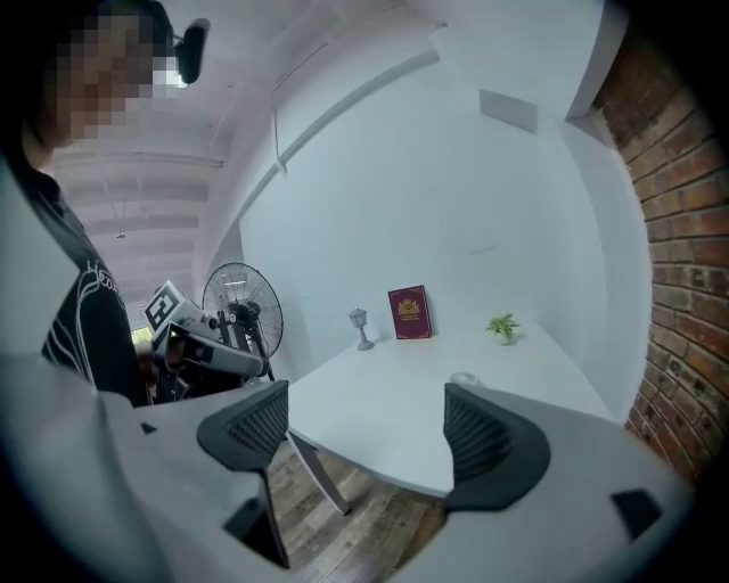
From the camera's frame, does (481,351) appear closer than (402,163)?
Yes

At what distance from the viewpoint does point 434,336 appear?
2.199 feet

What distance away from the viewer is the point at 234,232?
1760mm

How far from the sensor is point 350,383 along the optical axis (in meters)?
0.479

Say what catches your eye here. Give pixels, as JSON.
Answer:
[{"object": "fan", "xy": [464, 379]}]

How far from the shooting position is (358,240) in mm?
825

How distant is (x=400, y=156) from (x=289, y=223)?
82.7cm

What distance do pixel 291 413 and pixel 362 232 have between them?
768 millimetres

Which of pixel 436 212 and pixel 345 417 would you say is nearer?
pixel 345 417

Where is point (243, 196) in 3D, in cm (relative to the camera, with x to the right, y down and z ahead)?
(-121.7, -99.0, 137.5)

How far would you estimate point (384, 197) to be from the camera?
0.715 meters

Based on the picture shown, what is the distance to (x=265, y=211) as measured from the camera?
1.250m

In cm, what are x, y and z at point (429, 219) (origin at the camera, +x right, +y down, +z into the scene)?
(26.3, -30.4, 63.2)

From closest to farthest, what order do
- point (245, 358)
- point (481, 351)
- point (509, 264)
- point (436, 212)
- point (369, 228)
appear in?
point (245, 358) < point (481, 351) < point (509, 264) < point (436, 212) < point (369, 228)

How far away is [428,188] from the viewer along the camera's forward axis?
60.9 cm

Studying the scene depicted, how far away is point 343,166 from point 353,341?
966mm

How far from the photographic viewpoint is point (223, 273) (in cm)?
105.6

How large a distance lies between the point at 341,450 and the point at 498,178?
2.950ft
